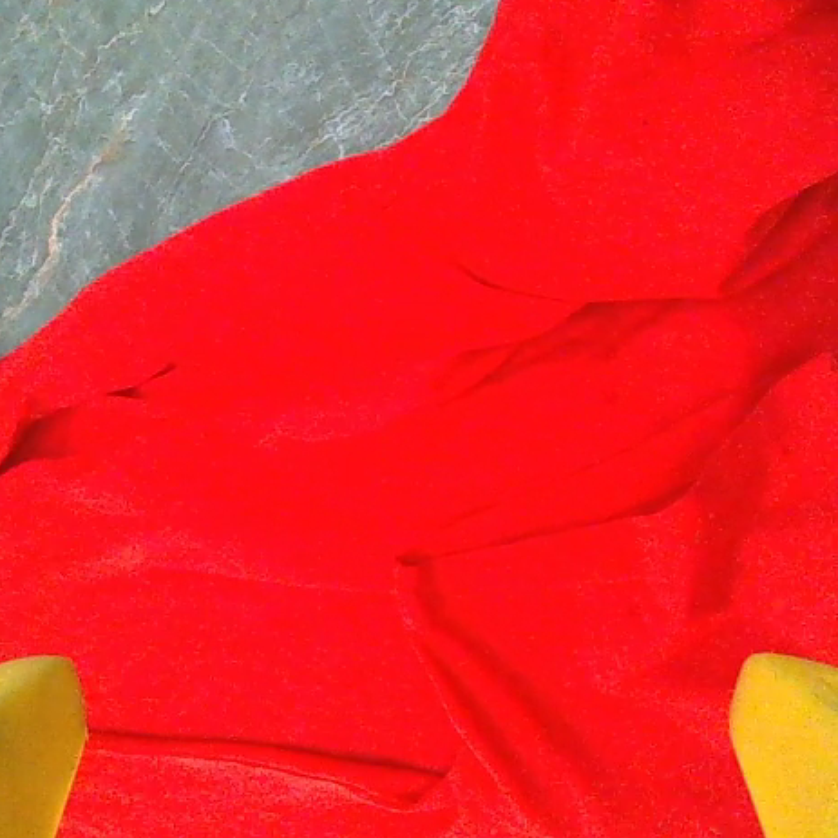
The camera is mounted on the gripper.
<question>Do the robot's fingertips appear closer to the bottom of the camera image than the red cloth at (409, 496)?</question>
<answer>yes</answer>
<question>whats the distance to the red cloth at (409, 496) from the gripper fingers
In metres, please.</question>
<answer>0.167 meters</answer>
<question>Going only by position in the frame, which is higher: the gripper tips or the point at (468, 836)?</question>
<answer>the gripper tips</answer>
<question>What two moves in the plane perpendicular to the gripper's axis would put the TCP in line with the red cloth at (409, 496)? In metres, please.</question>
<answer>right by 0.002 meters and down by 0.065 meters</answer>
